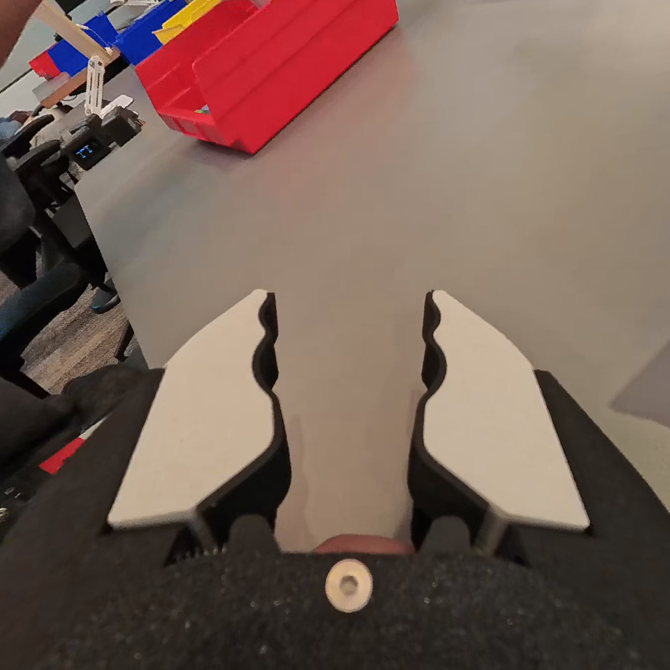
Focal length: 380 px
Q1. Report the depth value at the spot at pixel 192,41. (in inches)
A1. 20.1 inches

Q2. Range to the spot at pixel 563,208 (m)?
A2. 0.207 metres

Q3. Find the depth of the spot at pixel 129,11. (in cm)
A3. 200.3 centimetres

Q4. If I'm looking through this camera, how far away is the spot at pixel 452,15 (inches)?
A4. 16.4 inches

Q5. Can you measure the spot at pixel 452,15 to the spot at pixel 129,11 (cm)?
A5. 241.3 centimetres

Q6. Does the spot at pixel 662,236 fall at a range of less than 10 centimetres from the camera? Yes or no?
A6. No

